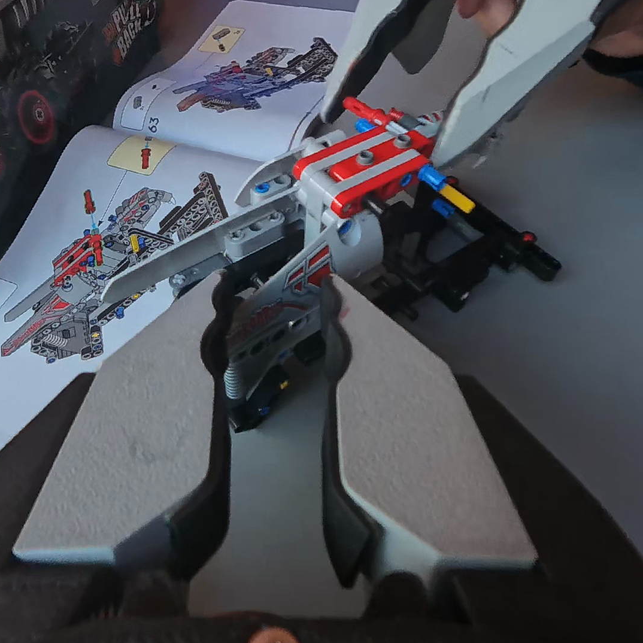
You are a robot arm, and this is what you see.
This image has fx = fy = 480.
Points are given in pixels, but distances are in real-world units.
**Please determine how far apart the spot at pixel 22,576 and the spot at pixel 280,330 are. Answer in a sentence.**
Going straight from the spot at pixel 22,576 to the spot at pixel 280,330 covers 10.8 centimetres.

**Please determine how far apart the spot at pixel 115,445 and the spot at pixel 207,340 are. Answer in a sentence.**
Going straight from the spot at pixel 115,445 to the spot at pixel 207,340 covers 3.1 centimetres.

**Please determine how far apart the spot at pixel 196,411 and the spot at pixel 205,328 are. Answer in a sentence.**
Going straight from the spot at pixel 196,411 to the spot at pixel 205,328 covers 2.5 centimetres.

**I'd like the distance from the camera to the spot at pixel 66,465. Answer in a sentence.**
Judging by eye, the spot at pixel 66,465 is 7.2 centimetres from the camera.

